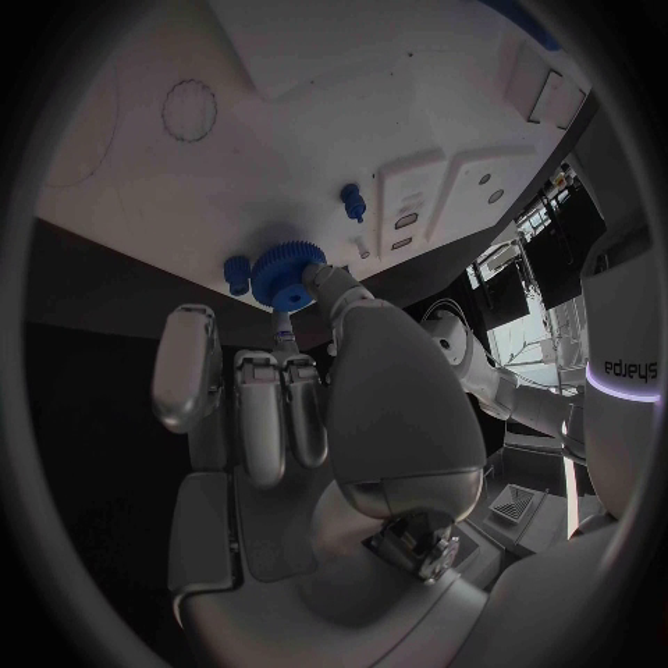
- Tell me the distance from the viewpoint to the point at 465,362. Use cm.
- 31.3 centimeters
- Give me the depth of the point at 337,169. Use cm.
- 9.7 centimeters
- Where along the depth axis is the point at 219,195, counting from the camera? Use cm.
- 8.2 centimeters
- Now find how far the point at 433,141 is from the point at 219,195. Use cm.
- 13.5 centimeters
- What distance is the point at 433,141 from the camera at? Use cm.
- 8.7 centimeters
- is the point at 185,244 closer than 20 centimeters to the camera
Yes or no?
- Yes
